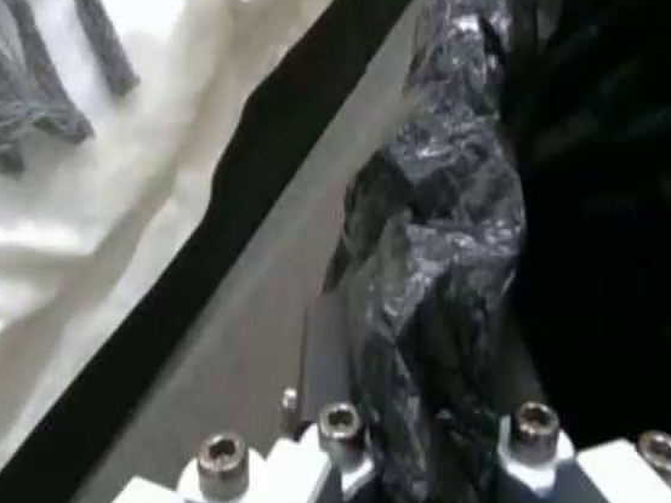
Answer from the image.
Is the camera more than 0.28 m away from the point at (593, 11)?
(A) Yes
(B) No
B

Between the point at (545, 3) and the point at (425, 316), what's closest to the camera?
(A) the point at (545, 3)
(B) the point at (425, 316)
B

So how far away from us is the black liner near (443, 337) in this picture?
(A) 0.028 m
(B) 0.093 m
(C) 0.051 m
B

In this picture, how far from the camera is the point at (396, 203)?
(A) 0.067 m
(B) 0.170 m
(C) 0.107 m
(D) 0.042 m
C

